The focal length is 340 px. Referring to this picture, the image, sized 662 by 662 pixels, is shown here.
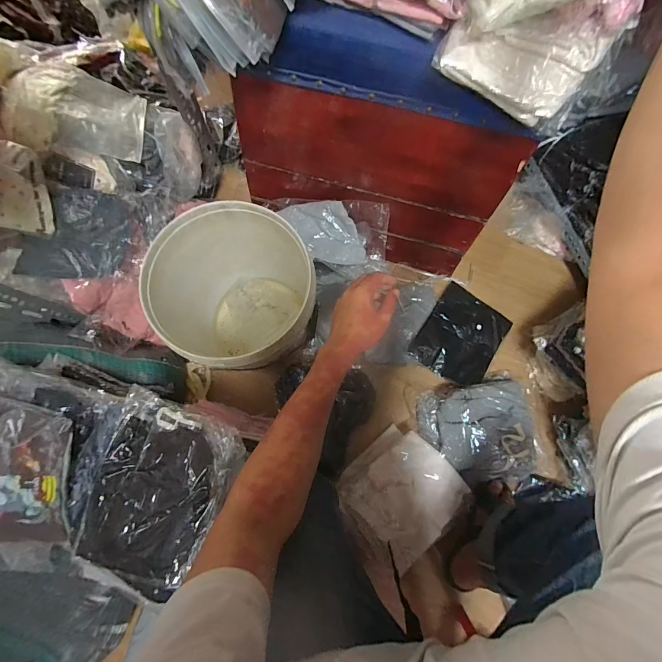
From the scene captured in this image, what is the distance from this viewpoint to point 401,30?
1.690 feet

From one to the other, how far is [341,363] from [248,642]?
0.29 m

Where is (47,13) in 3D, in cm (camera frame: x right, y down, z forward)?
(-78.5, -88.1, 94.0)

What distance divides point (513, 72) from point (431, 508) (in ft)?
2.66

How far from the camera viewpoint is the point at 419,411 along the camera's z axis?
86.5cm

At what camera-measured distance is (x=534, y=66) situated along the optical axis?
19.07 inches

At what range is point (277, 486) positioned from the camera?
0.39m

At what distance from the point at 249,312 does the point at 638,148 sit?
2.653 feet

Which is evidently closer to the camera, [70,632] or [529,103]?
[529,103]

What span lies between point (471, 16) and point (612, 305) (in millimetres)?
473

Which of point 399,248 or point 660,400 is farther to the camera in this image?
point 399,248

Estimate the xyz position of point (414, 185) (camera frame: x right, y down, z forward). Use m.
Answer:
(0.189, -0.332, 0.772)

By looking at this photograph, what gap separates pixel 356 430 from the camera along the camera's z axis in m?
0.85

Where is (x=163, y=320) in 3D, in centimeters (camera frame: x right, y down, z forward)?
(-35.1, -2.3, 70.8)

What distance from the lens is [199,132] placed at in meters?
0.85

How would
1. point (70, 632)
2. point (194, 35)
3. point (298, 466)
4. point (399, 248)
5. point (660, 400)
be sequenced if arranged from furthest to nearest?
point (399, 248) → point (70, 632) → point (194, 35) → point (298, 466) → point (660, 400)

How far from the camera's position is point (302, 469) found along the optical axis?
0.41 m

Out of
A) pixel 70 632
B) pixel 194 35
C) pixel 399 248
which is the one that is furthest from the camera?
pixel 399 248

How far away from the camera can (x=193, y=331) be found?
789 millimetres

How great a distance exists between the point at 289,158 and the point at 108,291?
53.2 cm

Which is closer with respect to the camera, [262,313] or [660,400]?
[660,400]

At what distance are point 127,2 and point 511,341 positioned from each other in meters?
1.05

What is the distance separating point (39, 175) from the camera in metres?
0.72
